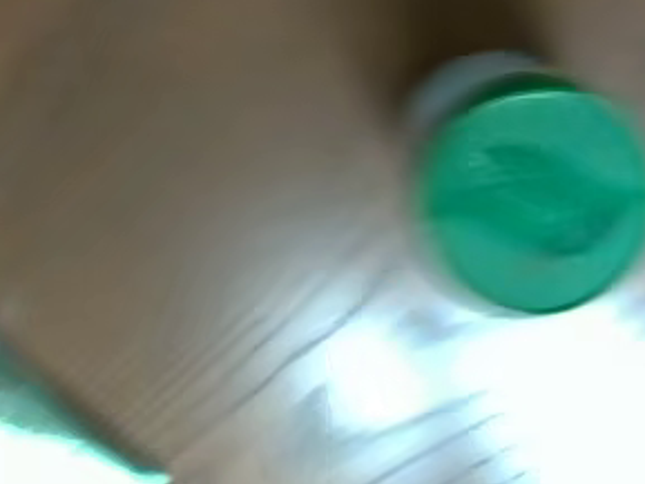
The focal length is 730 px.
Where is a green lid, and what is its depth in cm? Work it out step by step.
Pixel: (536, 186)
Edges: (455, 111), (619, 275)
Apparent size = sqrt((619 - 455)**2 + (275 - 111)**2) = 232 px
Actual size ~ 6.2 cm
Depth = focal length * actual size / apparent size = 730 * 6.2 / 232 = 19.5 cm
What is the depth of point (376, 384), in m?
0.315
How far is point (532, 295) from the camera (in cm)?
19.6
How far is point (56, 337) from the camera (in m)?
0.318
